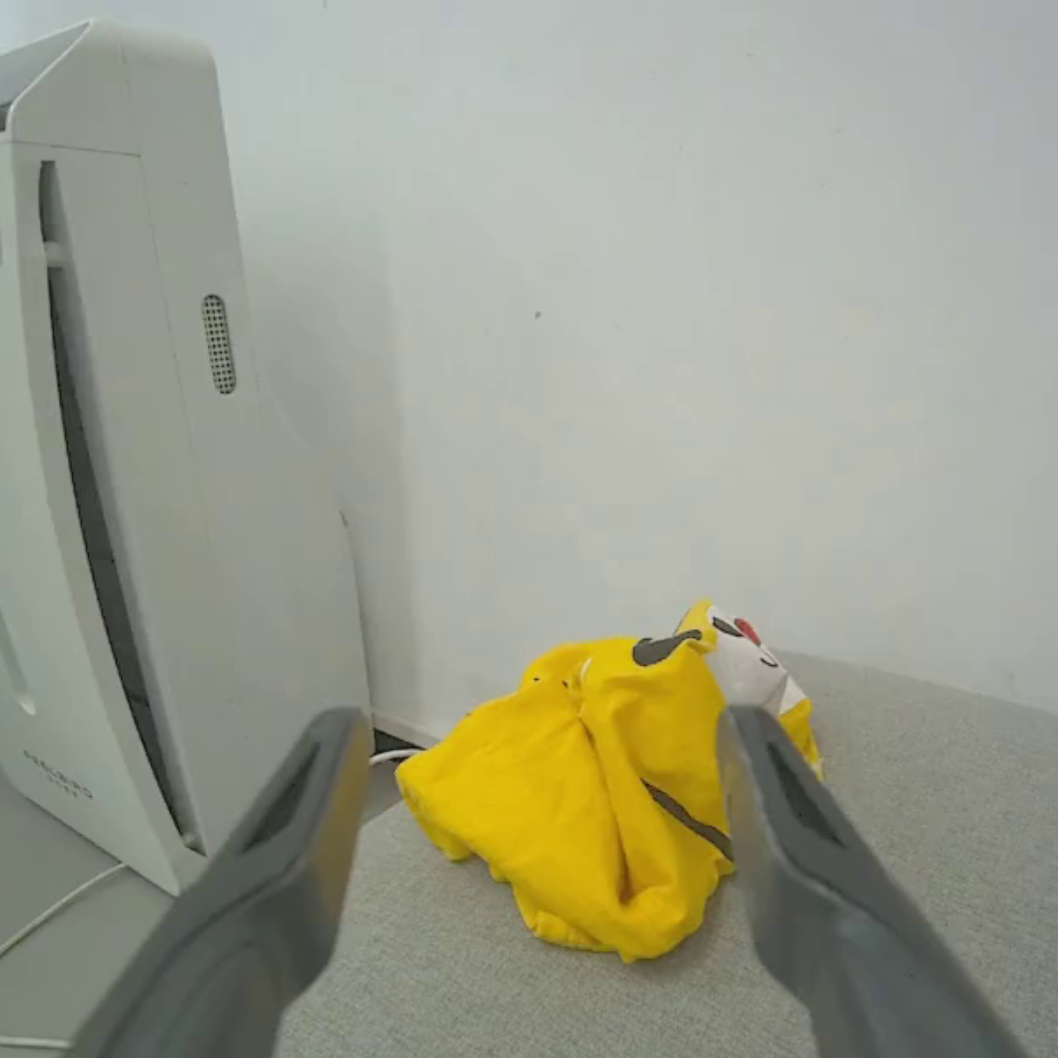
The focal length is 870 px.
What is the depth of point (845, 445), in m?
0.694
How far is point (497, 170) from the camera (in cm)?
80.1
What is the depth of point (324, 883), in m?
0.082
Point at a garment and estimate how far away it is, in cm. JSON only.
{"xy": [567, 784], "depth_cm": 34.8}
